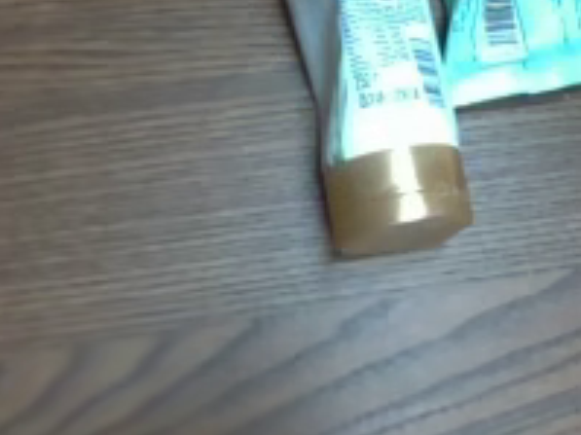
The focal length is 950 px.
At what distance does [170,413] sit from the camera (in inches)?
13.41

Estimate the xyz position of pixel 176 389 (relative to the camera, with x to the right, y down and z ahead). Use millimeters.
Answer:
(-40, 62, 342)

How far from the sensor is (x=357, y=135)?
1.014ft

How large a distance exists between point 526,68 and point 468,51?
2.3 cm

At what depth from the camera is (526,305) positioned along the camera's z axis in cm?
34.6

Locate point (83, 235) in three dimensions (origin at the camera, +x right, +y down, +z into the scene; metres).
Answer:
(-0.073, 0.007, 0.351)

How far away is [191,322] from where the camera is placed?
1.134ft

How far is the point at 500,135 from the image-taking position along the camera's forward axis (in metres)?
0.357

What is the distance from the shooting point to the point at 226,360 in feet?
1.127

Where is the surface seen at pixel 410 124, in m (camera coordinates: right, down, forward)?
(0.040, -0.030, 0.309)

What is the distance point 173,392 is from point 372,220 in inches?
3.82

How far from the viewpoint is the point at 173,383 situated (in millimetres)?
342

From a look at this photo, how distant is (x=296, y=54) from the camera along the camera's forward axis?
1.185ft

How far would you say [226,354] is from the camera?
34.4cm
